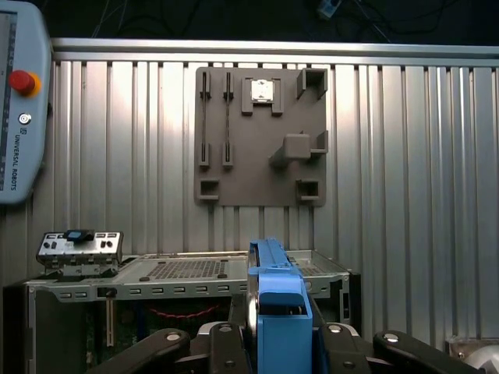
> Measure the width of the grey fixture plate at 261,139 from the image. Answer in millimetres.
Around 203 millimetres, I'd say.
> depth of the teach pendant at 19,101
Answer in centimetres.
The depth is 44.1 centimetres.
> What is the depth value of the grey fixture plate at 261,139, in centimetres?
Maybe 48.4 centimetres.
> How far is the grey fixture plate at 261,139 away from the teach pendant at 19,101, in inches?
They're about 14.1 inches apart.
